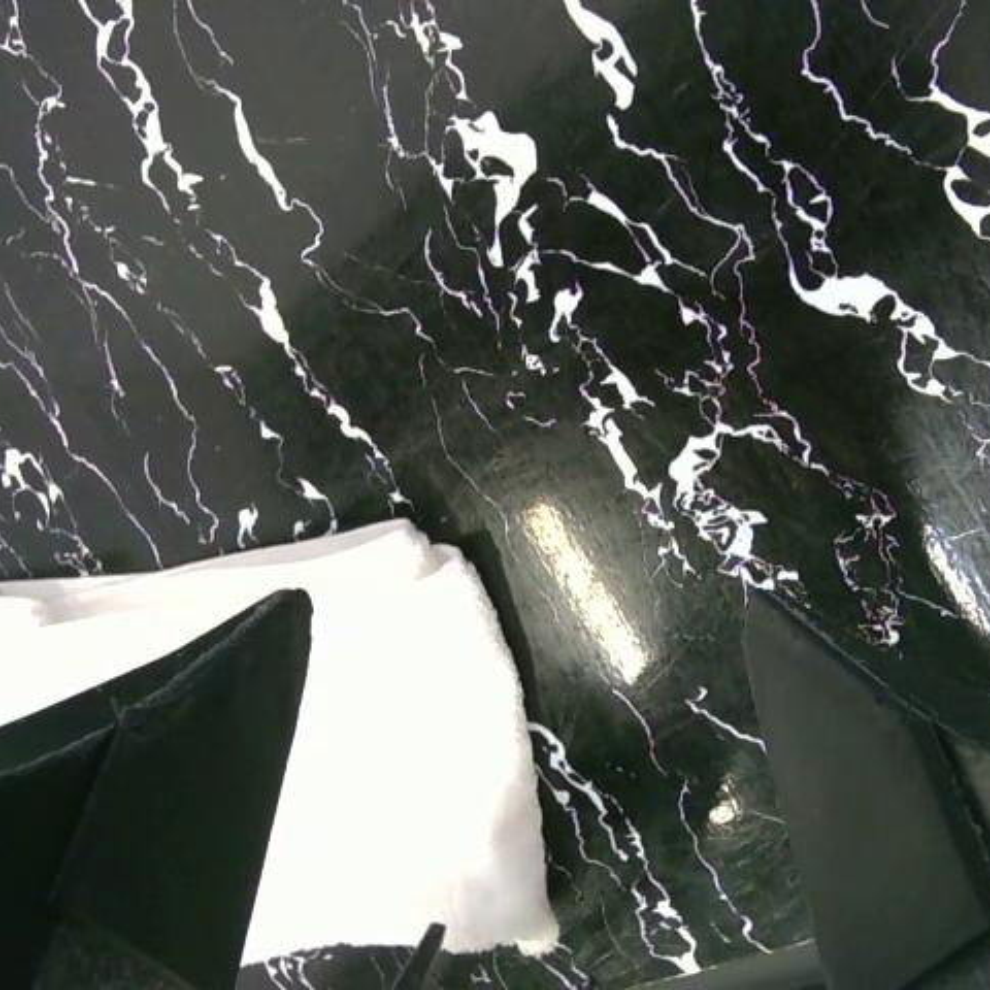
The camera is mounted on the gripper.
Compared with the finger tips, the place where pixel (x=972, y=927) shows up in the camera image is lower.
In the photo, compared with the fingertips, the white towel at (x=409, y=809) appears lower.
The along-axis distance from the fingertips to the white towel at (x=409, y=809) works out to 5.1cm.
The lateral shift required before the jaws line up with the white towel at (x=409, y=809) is 5.6cm to the left.
